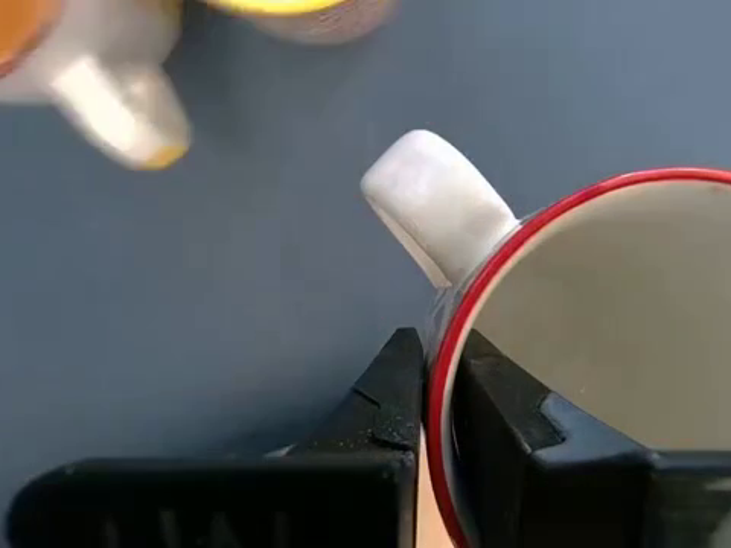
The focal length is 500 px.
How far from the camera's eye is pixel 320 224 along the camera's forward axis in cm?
24.9

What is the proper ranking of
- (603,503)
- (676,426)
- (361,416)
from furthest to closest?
(676,426)
(361,416)
(603,503)

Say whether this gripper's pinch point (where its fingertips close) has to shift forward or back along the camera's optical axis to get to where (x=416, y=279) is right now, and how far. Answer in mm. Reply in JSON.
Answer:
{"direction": "forward", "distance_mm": 146}

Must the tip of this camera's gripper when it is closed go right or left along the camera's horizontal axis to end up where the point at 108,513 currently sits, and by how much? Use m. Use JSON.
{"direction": "left", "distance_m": 0.037}

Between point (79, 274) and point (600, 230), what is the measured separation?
0.248 metres

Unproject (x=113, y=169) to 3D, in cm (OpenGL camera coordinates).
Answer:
(-12.0, 5.0, -24.5)

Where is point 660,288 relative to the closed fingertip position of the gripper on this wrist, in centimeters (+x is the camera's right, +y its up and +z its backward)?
(5.1, 1.5, -0.3)

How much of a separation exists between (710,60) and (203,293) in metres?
0.273

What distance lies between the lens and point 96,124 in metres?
0.157

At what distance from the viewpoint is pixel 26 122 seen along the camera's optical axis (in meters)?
0.241

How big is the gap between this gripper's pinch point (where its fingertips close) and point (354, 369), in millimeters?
165

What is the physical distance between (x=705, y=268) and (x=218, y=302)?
8.58 inches

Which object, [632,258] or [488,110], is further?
[488,110]

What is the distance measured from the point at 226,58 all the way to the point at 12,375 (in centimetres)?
20.1

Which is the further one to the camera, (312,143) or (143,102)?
(312,143)

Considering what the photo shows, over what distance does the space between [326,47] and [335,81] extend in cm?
1.5

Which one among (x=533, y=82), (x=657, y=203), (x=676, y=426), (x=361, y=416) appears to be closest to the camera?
(x=361, y=416)

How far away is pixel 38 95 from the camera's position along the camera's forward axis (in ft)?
0.497

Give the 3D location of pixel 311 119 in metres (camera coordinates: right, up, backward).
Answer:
(-0.025, 0.073, -0.237)

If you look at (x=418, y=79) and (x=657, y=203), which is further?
(x=418, y=79)

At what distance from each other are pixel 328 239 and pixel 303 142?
48mm

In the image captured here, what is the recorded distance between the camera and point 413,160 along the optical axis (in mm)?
107

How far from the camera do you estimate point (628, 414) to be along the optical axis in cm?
12.0

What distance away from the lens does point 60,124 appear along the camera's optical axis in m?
0.241

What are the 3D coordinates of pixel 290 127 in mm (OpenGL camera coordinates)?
(-35, 69, -238)

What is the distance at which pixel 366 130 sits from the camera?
0.237 meters

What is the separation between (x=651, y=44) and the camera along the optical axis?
0.223 meters
